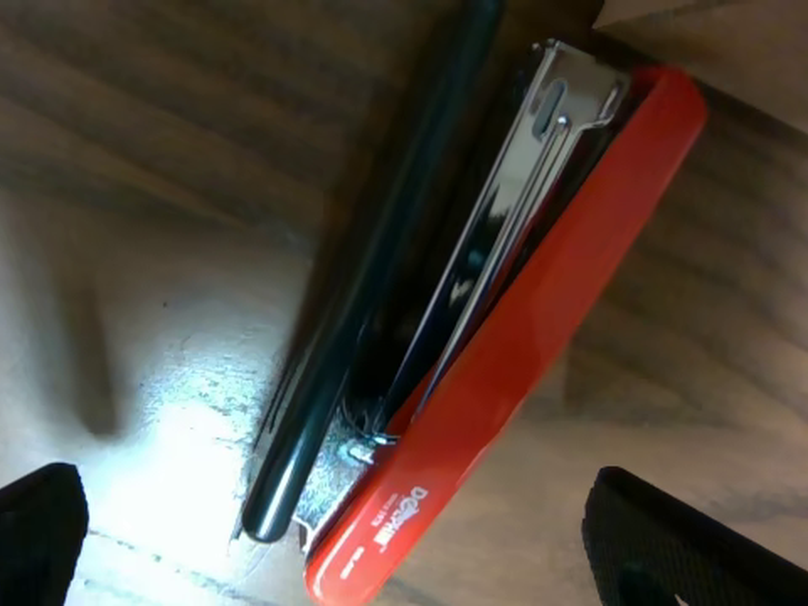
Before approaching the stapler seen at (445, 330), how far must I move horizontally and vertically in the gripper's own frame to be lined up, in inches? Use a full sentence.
The gripper should go 0.8 in to the right and 1.2 in up.
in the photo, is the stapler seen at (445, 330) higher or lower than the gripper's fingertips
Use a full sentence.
The stapler seen at (445, 330) is higher in the photo.
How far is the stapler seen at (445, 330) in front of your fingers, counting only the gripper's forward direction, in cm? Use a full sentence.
Counting only the direction the gripper points, the stapler seen at (445, 330) is ahead of the jaw tips by 0.6 cm.
